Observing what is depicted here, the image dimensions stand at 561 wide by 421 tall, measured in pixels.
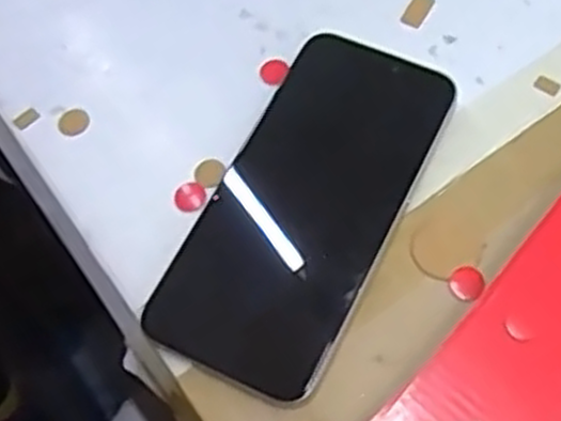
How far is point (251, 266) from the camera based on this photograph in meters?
0.331

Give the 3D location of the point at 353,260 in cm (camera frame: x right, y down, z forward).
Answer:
(2.9, 2.0, 32.8)

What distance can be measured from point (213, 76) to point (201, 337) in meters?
0.130

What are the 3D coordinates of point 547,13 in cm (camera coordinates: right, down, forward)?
(13.0, -9.6, 38.7)

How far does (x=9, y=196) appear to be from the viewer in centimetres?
108.2

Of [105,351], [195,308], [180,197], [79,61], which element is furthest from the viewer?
[105,351]

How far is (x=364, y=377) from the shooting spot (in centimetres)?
32.3

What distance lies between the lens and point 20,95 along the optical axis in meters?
0.400

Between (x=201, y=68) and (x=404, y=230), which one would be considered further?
(x=201, y=68)

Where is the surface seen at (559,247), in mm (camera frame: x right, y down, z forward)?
(108, 15, 311)

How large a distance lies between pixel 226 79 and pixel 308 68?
4.1 cm

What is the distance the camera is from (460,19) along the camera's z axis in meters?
0.389

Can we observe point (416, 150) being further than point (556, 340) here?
Yes

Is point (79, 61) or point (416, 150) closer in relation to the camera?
point (416, 150)

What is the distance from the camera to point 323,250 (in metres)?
0.331

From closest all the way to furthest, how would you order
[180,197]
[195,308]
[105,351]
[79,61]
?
1. [195,308]
2. [180,197]
3. [79,61]
4. [105,351]

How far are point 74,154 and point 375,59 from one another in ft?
0.472

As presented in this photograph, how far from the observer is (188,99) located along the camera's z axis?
39.2 cm

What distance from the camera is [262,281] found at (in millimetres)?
328

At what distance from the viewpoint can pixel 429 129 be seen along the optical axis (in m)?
0.347

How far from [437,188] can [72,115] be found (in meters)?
0.172

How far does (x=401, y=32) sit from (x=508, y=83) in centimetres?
5.8

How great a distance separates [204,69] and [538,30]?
0.529 ft
